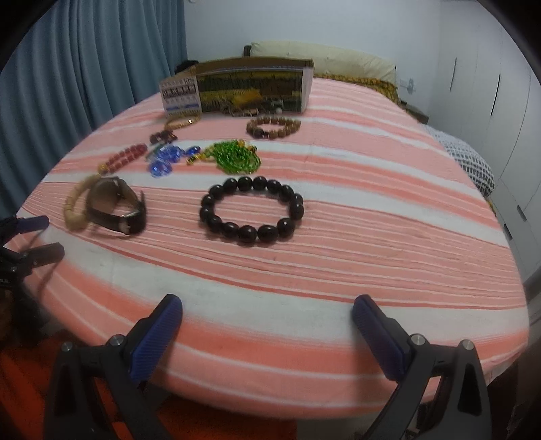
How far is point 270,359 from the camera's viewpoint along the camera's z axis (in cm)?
9.4

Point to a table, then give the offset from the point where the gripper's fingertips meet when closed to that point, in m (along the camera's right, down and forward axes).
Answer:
(406, 220), offset (0.123, -0.049, 0.025)

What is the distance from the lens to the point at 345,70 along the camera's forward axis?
63.74 inches

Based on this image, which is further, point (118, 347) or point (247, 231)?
point (247, 231)

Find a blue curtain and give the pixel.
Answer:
[84,67]

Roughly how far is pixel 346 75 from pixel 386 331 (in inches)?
99.51

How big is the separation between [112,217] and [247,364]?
5.69 inches

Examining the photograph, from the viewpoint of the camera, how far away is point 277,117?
0.279 meters

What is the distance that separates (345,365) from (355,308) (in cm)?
3.3

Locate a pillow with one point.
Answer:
(325, 60)

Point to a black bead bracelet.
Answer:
(251, 210)

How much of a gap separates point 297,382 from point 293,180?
162 mm

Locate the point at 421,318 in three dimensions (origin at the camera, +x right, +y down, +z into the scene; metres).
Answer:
(0.101, 0.055, 0.100)

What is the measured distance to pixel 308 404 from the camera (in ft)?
0.253

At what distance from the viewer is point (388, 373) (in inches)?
2.45

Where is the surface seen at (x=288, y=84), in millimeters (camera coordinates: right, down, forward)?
(37, -248, 277)

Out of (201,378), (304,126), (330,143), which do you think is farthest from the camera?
(304,126)

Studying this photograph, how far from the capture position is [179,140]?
261mm

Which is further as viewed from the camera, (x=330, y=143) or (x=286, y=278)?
(x=330, y=143)

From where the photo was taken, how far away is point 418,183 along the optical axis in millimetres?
190

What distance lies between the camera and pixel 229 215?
0.160 m

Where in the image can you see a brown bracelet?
(274, 126)
